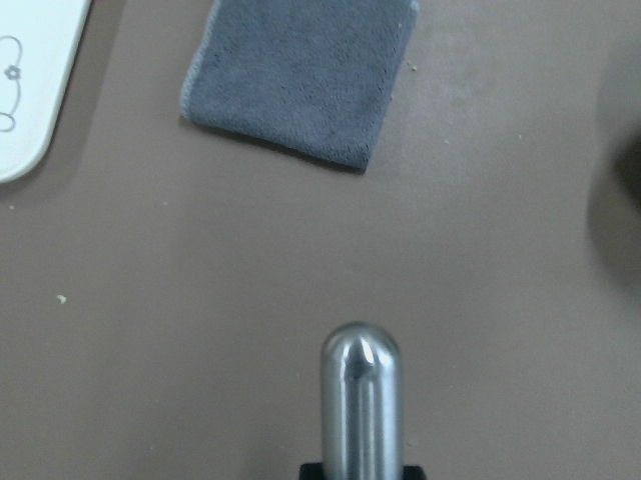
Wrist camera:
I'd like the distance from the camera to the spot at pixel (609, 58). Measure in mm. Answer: It's about 300mm away.
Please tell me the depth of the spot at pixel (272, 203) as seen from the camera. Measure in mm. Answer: 287mm.
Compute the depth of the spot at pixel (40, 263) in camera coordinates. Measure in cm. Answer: Looks like 28.2cm.
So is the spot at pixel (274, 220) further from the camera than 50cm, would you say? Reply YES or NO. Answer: NO.
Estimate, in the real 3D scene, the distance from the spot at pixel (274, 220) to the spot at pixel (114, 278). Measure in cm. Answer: That's roughly 10.3cm.
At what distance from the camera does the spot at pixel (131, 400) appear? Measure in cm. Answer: The depth is 27.0cm.
